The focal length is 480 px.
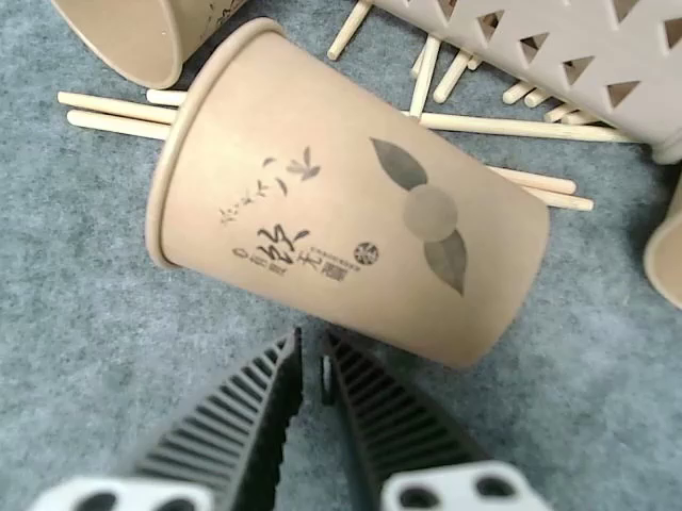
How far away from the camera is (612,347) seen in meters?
0.152

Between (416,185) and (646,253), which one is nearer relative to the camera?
(416,185)

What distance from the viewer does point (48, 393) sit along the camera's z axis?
5.60 inches

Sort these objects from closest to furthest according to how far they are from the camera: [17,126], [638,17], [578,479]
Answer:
1. [638,17]
2. [578,479]
3. [17,126]

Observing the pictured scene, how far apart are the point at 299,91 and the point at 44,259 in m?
0.109

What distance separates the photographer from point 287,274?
104 millimetres

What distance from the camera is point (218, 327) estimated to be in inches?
5.88

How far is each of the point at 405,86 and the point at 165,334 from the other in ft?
0.391

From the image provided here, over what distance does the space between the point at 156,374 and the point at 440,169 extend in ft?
0.337

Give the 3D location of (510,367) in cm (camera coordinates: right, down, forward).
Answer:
(5.3, 3.4, 14.9)

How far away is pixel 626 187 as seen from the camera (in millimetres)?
169

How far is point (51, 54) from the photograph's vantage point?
6.98 inches

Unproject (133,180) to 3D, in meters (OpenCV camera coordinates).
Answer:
(-0.069, -0.026, 0.164)

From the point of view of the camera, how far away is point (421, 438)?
0.085 m

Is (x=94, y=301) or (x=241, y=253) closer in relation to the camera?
(x=241, y=253)

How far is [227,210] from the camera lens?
0.098 metres

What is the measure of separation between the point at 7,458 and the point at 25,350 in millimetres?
31

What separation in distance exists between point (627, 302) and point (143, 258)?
157 millimetres

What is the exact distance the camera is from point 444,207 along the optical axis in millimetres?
100

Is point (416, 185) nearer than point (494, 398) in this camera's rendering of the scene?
Yes

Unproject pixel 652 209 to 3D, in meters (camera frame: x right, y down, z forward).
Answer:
(0.108, -0.016, 0.166)

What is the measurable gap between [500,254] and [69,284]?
129 mm

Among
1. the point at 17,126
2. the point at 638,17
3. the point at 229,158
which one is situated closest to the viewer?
the point at 229,158
